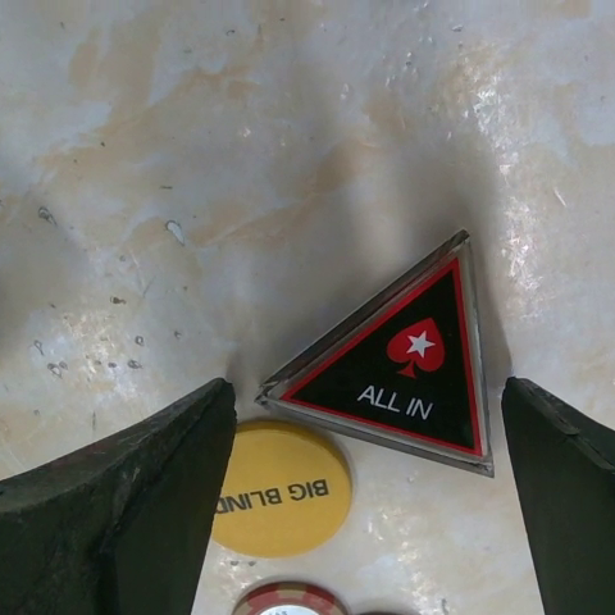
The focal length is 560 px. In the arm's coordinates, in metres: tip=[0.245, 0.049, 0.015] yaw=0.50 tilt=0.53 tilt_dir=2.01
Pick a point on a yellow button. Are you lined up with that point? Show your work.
Yellow button: at (285, 496)
Spot straight below the gripper: (371, 387)
Error right in the image ≈ -0.025 m
Error up in the image ≈ -0.036 m
Image right, in the arm's axes = (cos(yaw), sin(yaw)) = (cos(0.50), sin(0.50)) = (0.878, 0.479)
Image up, in the arm's axes = (-sin(yaw), cos(yaw)) = (-0.479, 0.878)
Move = error right × image right + error up × image up = -0.025 × (0.878, 0.479) + (-0.036) × (-0.479, 0.878) = (-0.005, -0.044) m
Target = tip + move = (0.245, 0.049) + (-0.005, -0.044) = (0.240, 0.005) m
Distance to move = √((-0.005)² + (-0.044)²) = 0.044 m
Lined up (within 0.02 m)? 0.044 ≥ 0.02, so no
